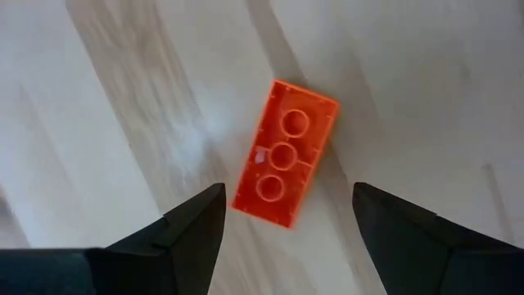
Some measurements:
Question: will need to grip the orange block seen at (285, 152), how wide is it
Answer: 30 millimetres

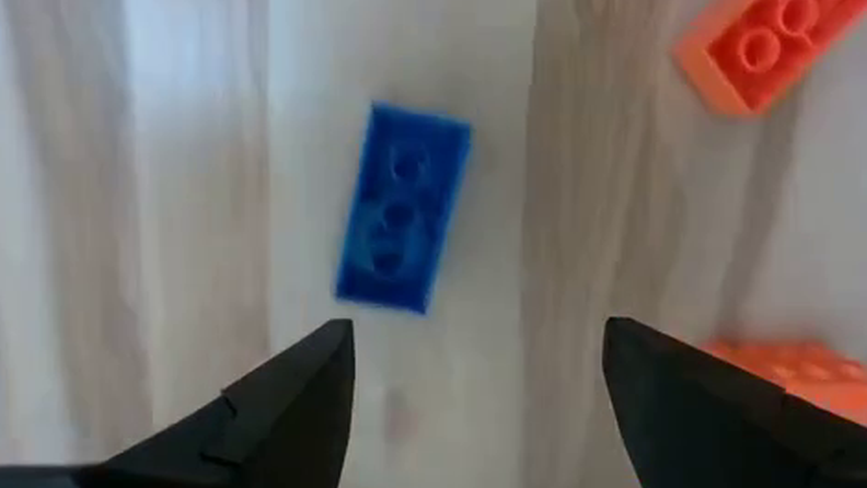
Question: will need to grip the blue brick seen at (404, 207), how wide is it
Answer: 31 millimetres

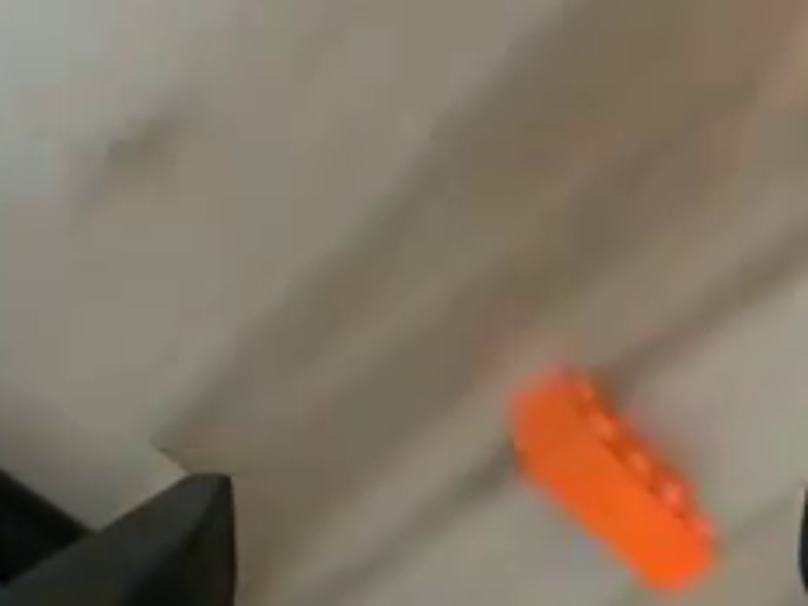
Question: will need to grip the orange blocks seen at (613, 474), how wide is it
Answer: 30 millimetres

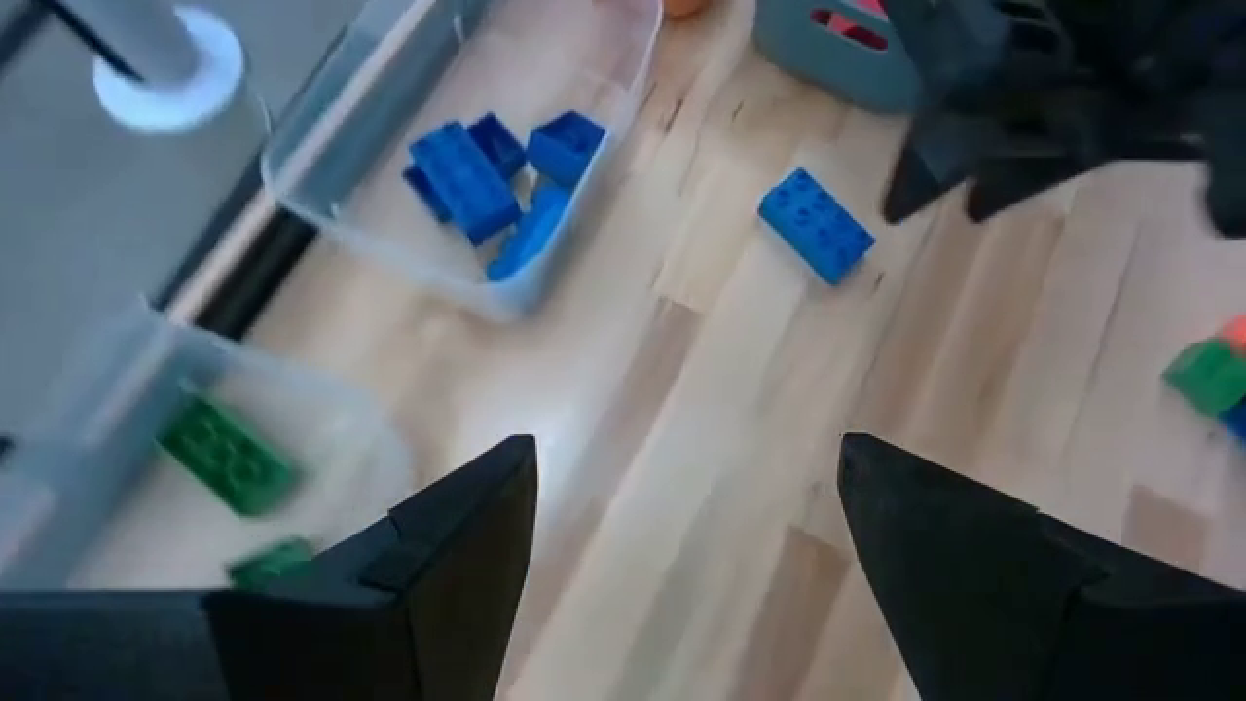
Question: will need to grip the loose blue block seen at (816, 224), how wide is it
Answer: 38 millimetres

